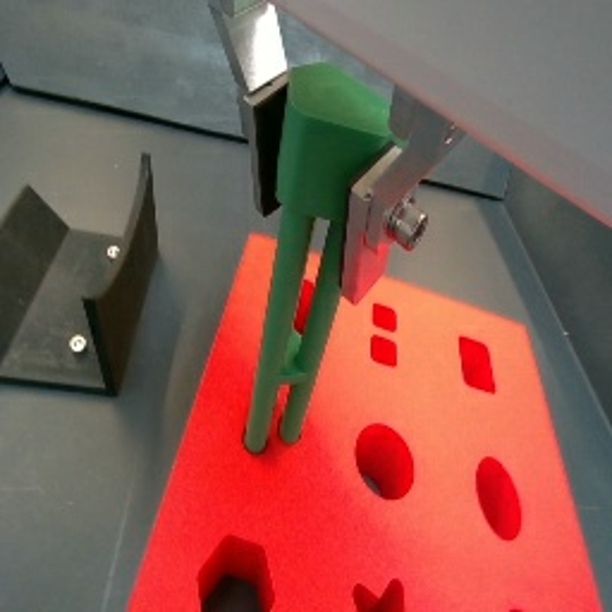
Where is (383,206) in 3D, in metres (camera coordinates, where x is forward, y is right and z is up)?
(0.103, 0.023, 0.021)

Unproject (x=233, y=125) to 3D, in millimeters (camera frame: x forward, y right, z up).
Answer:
(457, -81, 166)

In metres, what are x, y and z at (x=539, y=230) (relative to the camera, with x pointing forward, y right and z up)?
(0.437, 0.284, 0.067)

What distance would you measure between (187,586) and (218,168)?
0.338m

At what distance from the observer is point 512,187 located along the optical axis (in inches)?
19.29

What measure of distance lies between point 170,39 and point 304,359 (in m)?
0.409

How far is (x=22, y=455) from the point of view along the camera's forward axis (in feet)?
0.753

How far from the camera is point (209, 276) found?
336mm

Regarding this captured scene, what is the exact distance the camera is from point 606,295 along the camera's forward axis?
0.352 m

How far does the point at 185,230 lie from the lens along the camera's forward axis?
0.362 meters

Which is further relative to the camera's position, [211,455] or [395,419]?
[395,419]

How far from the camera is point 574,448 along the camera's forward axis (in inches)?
12.08

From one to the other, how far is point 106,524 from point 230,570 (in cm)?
7.8

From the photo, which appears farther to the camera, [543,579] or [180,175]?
[180,175]

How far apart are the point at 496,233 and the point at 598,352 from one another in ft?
0.508

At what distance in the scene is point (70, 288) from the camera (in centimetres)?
29.3

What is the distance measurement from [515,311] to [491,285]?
1.24 inches

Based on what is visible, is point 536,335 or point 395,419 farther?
point 536,335

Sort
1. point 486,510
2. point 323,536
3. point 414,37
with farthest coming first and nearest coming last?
point 486,510 → point 323,536 → point 414,37

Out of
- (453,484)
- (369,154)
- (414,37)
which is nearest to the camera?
(414,37)

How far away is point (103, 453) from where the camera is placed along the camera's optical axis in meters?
0.239

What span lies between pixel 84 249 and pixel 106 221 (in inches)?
1.64

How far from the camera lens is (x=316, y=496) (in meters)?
0.197
